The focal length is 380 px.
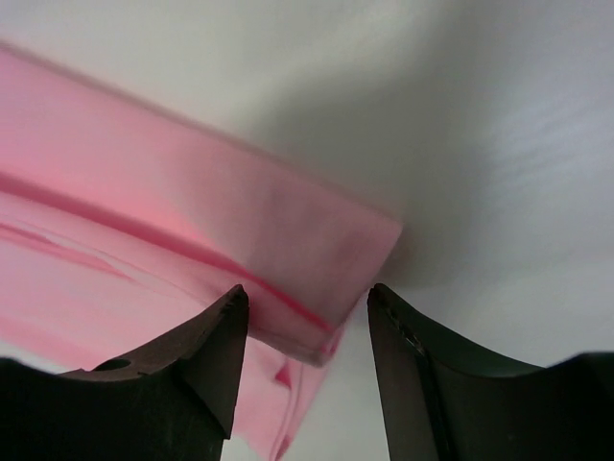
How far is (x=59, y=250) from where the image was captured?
0.173 m

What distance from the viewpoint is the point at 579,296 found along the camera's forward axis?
134 millimetres

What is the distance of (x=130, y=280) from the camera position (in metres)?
0.173

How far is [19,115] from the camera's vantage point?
5.51 inches

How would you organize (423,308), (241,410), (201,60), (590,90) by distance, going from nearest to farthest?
(590,90), (201,60), (423,308), (241,410)

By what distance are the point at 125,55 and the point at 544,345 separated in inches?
7.51

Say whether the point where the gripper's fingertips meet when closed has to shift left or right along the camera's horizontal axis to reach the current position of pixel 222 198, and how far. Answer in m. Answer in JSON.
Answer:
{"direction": "left", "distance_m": 0.031}

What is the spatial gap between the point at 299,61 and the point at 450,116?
0.048m

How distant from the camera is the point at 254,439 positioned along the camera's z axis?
237 mm

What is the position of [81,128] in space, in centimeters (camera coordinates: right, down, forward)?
(-8.5, -3.9, 13.7)

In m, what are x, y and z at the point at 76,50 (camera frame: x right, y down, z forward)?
(-0.082, -0.063, 0.130)

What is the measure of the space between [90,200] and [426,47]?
135mm

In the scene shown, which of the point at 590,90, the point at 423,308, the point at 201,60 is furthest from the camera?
the point at 423,308

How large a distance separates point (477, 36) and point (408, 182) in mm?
46

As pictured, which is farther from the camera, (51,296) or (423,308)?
(51,296)

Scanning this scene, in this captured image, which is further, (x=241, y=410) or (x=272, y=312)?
(x=241, y=410)

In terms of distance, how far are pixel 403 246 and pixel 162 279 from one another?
0.104 metres

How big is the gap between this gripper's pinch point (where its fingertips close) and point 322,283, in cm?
0.7

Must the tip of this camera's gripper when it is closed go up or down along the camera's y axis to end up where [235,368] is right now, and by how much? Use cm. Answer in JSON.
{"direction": "down", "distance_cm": 1.9}

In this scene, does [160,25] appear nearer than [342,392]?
Yes

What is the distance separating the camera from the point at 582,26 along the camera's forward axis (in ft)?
0.297

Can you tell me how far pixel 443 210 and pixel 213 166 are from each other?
0.268 feet

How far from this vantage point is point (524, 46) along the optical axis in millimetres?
96

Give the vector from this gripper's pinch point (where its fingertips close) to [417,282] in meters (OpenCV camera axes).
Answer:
(0.044, -0.004, 0.001)

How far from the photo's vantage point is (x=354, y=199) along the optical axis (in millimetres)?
132

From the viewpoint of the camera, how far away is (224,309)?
11.3 centimetres

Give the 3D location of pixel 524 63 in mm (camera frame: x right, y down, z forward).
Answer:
(56, -44, 98)
